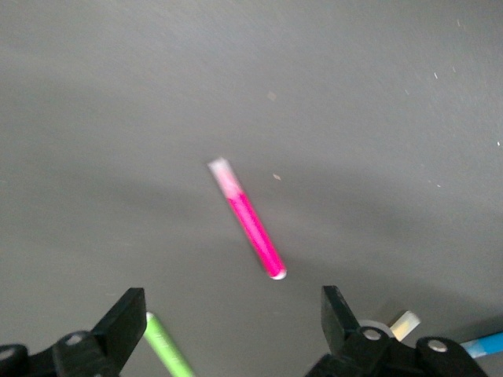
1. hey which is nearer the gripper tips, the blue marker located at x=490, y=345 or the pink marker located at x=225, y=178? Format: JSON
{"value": "pink marker"}
